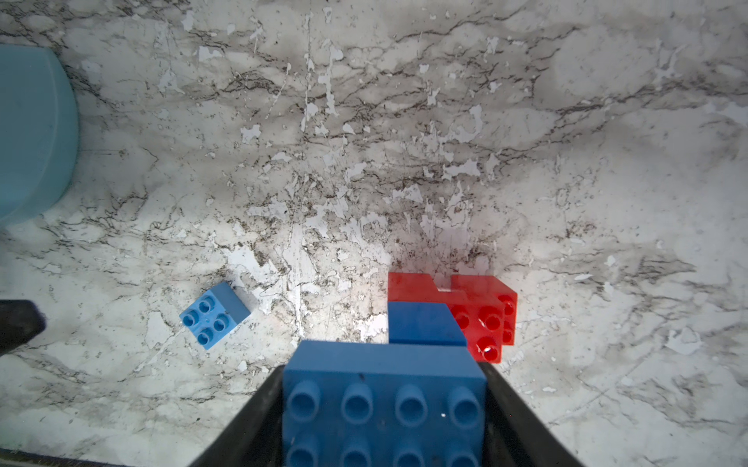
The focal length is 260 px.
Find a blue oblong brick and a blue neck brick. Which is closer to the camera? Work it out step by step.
Blue oblong brick: pixel (385, 408), depth ≈ 6.9 cm
Blue neck brick: pixel (421, 323), depth ≈ 11.2 cm
Compare the depths: 6.9 < 11.2
Closer to the camera: blue oblong brick
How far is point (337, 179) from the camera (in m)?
0.192
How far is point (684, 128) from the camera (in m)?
0.177
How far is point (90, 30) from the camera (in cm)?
18.9
